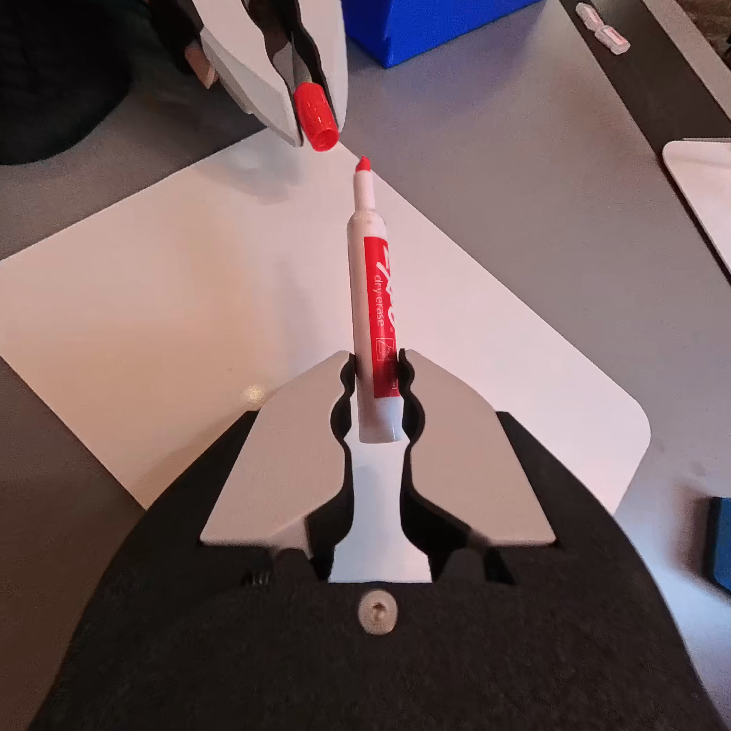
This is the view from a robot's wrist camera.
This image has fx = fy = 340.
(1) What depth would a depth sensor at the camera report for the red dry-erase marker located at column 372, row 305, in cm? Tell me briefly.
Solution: Roughly 13.4 centimeters from the viewpoint.
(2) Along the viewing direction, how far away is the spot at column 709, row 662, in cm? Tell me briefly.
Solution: 15.9 centimeters, roughly.
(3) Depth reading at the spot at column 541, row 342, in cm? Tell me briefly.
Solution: About 21.3 centimeters.
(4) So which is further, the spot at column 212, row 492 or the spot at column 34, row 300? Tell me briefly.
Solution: The spot at column 34, row 300, it's more distant.
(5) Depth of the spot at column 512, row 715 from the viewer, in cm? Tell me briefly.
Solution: 3.8 centimeters from the camera.
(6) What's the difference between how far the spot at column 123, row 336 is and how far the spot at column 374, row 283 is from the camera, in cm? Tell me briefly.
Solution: Roughly 3.9 centimeters.
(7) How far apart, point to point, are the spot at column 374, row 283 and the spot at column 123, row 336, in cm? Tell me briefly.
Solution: I get 13.2 centimeters.
